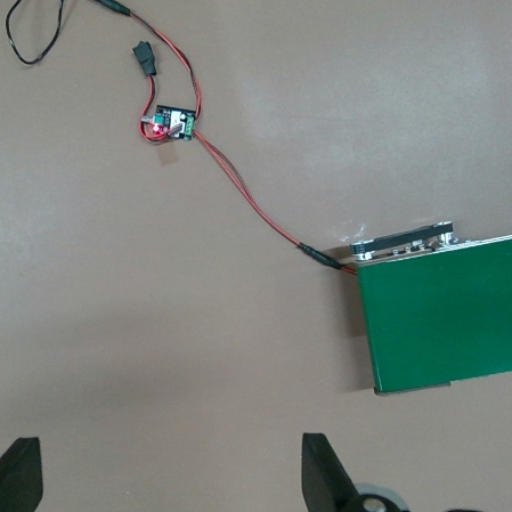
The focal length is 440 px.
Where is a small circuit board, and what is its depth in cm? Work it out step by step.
Location: (171, 120)
Opposite edges: (145, 117), (192, 126)
Apparent size = √((192 − 145)² + (126 − 117)²) = 48 px
True size ≈ 6.0 cm
Depth = focal length × true size / apparent size = 440 × 6.0 / 48 = 55.0 cm
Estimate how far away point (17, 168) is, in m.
0.569
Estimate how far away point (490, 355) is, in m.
0.481
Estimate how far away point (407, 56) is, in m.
0.512
